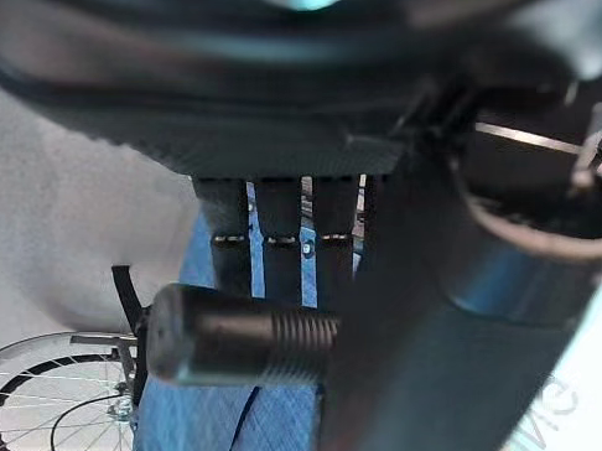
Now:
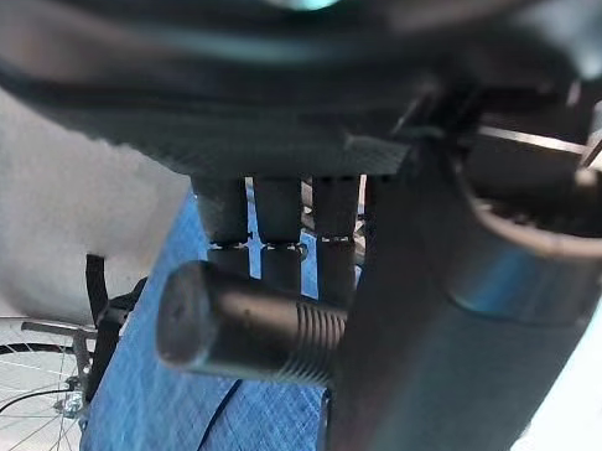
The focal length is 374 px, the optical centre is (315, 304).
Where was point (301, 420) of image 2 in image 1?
hidden
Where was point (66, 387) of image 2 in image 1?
[115, 393]
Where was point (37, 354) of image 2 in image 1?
[83, 366]
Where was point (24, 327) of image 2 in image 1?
[65, 341]
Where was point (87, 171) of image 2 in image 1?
[105, 187]
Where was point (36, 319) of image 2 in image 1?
[75, 332]
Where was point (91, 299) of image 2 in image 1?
[124, 308]
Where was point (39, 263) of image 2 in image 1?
[71, 279]
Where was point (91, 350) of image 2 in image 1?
[134, 356]
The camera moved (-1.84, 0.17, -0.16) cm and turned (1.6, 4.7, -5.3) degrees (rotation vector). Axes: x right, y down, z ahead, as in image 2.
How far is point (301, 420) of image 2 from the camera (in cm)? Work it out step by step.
In image 1: hidden, so can't triangulate
Estimated depth ≈ 23.2 cm
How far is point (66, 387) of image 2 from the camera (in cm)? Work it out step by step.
In image 1: (115, 393)
Lens distortion: small
With the camera's turn undone = (115, 393) rotated by (-1.6, -4.7, 5.3) degrees = (64, 387)
Shift in x = 64 - 66 = -2 px, too small to triangulate
Estimated depth ≈ 79.2 cm
